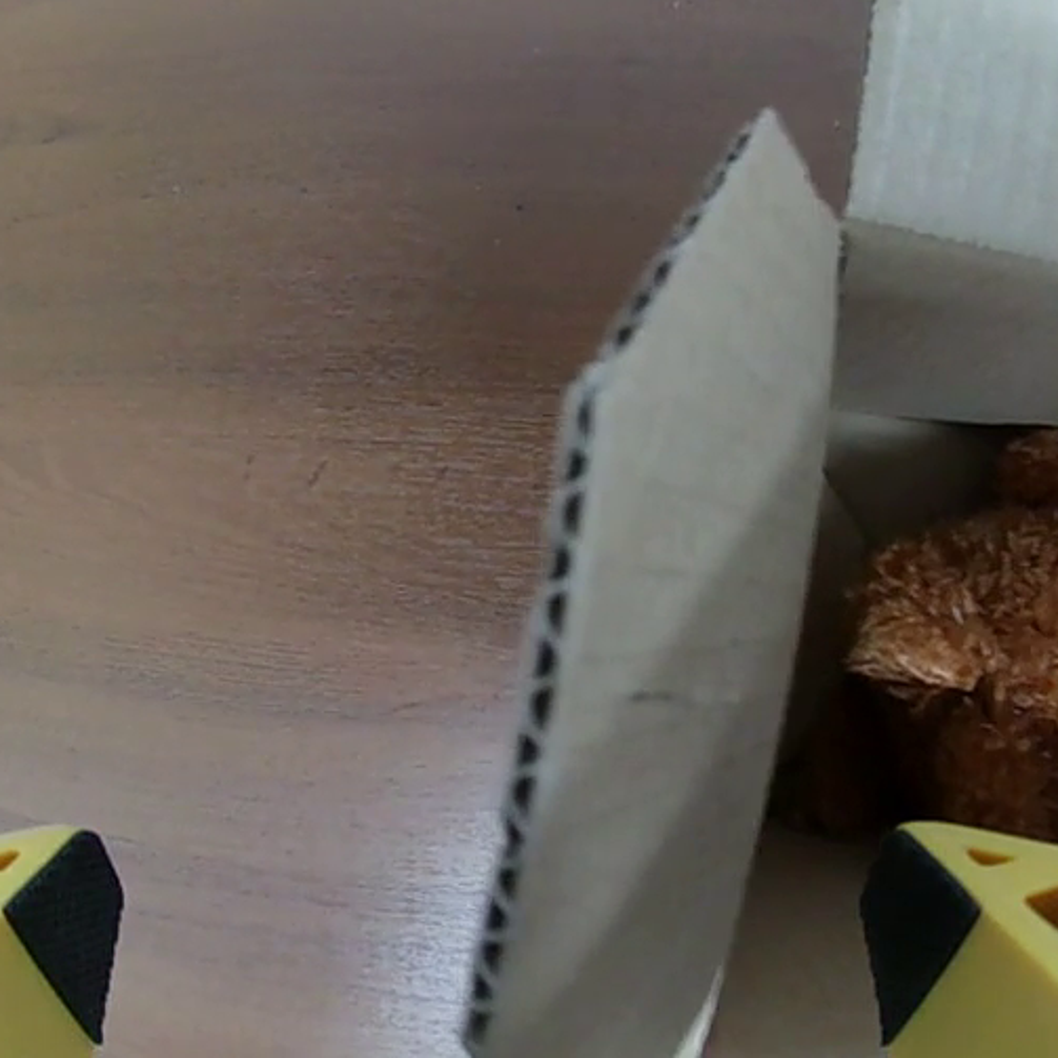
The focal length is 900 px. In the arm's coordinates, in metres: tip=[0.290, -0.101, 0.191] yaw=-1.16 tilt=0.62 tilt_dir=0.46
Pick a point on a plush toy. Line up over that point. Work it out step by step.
Plush toy: at (1048, 661)
Going straight down, the gripper lands at: (524, 679)
Offset right in the image: about 0.134 m
Offset up in the image: about 0.006 m
Image right, in the arm's axes = (cos(yaw), sin(yaw)) = (cos(-1.16), sin(-1.16)) = (0.399, -0.917)
Image up, in the arm's axes = (-sin(yaw), cos(yaw)) = (0.917, 0.399)
Move = offset right * image right + offset up * image up = 0.134 * (0.399, -0.917) + 0.006 * (0.917, 0.399) = (0.059, -0.120) m
Target = tip + move = (0.290, -0.101) + (0.059, -0.120) = (0.349, -0.221) m
Distance to move = sqrt(0.059^2 + (-0.120)^2) = 0.134 m
Lined up before the move (within 0.02 m)? 0.134 >= 0.02, so no
